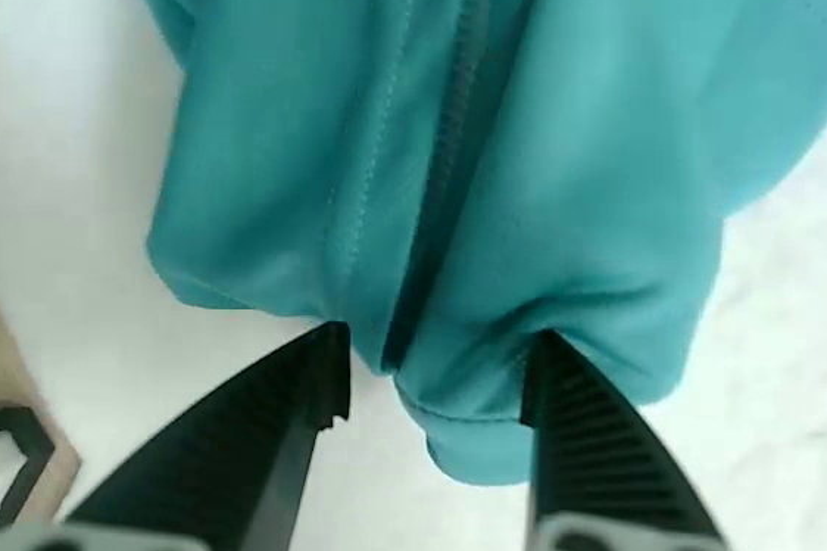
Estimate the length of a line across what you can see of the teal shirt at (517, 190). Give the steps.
Real size ≈ 14.6 cm
Edges: (162, 190), (767, 190)
Size in the image = 767 - 162 = 605 px
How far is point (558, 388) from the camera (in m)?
0.113
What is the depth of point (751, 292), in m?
0.172
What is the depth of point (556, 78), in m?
0.134
